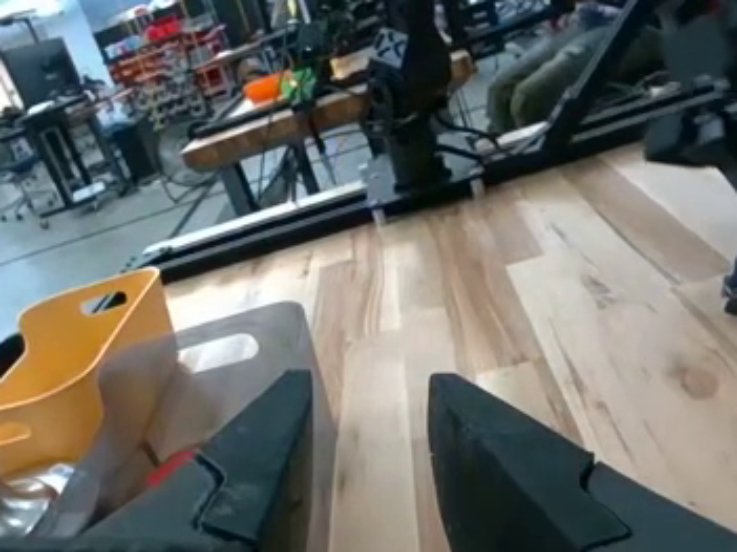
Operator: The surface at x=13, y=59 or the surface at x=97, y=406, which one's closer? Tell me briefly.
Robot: It's the surface at x=97, y=406.
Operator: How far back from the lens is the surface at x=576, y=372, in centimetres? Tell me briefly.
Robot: 40.3 cm.
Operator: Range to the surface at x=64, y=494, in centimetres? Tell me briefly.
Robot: It's roughly 36.0 cm from the lens.
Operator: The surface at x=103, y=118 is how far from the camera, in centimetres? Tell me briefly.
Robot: I'd say 497.4 cm.
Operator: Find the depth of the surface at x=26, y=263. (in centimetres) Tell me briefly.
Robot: About 461.4 cm from the camera.
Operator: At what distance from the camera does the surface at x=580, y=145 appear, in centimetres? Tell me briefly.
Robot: Roughly 74.4 cm from the viewpoint.
